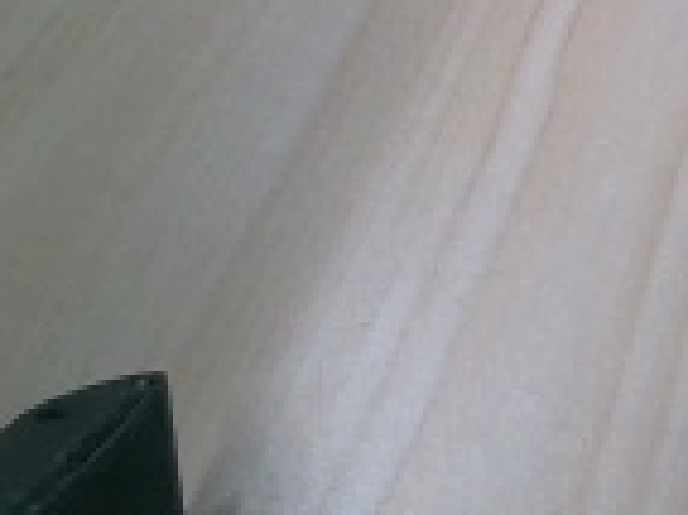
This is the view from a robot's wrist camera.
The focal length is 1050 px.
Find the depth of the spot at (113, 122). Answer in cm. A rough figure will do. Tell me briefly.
Roughly 14 centimetres.

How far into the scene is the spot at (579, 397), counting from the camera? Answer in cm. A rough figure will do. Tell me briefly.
11 centimetres from the camera.

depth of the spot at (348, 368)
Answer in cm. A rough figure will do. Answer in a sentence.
It's about 12 centimetres away.

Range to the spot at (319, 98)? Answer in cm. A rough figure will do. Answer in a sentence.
It's about 14 centimetres away.

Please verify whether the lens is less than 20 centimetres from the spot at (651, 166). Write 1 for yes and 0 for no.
1

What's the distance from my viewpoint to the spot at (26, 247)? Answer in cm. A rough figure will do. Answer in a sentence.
The camera is 13 centimetres from the spot at (26, 247).

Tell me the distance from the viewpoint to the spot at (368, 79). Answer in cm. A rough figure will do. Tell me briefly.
Around 14 centimetres.

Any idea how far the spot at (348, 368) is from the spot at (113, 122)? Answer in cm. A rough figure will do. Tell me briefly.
About 5 centimetres.

